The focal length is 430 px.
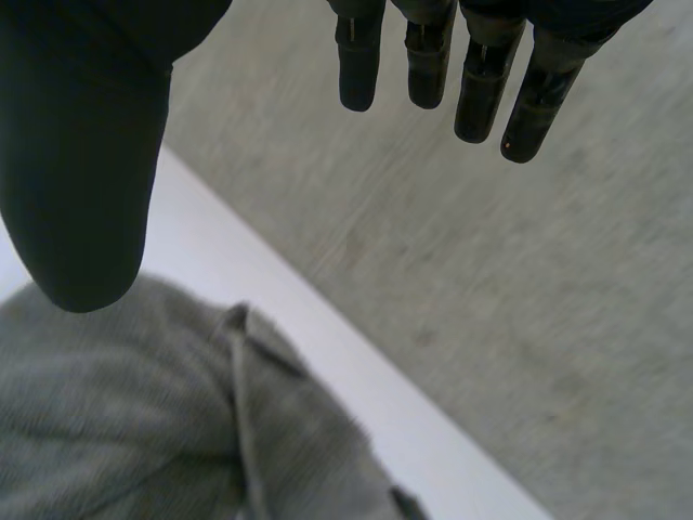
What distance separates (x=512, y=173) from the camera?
597mm

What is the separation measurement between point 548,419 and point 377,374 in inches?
9.66

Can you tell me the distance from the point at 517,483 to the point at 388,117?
0.58m

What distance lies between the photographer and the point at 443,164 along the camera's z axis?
0.64 m

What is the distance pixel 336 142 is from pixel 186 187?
0.27 metres

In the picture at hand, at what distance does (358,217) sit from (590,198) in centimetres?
32.9

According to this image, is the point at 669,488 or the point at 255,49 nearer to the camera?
the point at 669,488

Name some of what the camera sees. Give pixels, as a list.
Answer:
- towel (142, 424)

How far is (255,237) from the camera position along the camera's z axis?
74.5 centimetres

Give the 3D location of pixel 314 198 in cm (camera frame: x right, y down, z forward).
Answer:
(-4.7, -9.7, 72.2)

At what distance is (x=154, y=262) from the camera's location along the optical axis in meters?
0.51

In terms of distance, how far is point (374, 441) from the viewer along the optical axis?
1.719ft

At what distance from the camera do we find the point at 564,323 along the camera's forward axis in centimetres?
57.9

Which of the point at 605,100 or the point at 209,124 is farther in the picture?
the point at 209,124

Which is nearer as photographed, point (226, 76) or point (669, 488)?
point (669, 488)

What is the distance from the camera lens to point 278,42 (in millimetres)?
737

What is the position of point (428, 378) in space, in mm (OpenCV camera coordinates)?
(132, 188, 657)

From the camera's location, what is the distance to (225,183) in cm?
79.3
